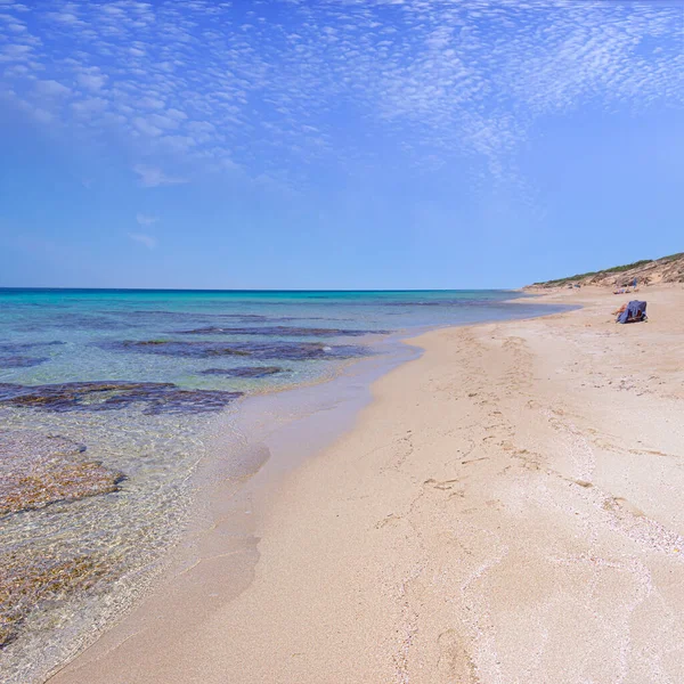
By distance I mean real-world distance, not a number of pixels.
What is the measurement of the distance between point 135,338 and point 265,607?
1922cm

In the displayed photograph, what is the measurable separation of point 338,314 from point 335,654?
39141 millimetres

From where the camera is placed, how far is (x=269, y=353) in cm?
1608

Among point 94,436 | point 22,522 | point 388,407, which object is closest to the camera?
point 22,522

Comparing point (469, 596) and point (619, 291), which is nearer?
point (469, 596)

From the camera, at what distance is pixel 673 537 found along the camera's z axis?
11.4ft

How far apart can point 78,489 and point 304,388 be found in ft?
19.5

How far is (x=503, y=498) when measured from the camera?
4.39 m

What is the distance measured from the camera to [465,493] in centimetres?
460

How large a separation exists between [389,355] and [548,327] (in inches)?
328

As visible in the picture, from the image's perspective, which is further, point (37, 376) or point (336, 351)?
point (336, 351)

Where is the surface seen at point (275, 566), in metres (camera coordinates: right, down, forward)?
(-0.50, 1.69, 3.67)

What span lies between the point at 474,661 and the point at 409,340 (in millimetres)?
17653

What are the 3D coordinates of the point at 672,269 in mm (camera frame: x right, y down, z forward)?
(30137, -6610, 44375)

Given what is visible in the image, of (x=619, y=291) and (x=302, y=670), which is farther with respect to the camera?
(x=619, y=291)

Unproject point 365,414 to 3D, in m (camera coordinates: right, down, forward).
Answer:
(0.40, 1.23, 8.26)

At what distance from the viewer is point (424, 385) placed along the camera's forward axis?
1026cm

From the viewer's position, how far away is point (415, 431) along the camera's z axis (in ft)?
22.5

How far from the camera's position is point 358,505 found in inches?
181

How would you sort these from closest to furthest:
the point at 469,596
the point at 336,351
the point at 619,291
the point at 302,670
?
the point at 302,670 < the point at 469,596 < the point at 336,351 < the point at 619,291

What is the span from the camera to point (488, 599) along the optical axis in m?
3.00

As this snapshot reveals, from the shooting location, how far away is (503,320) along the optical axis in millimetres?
27938

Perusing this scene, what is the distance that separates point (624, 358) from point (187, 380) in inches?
397
